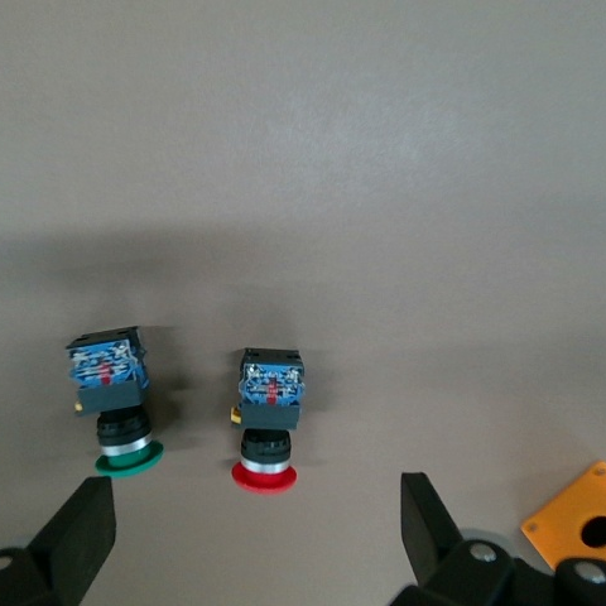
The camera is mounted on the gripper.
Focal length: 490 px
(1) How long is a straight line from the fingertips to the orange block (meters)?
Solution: Around 0.248 m.
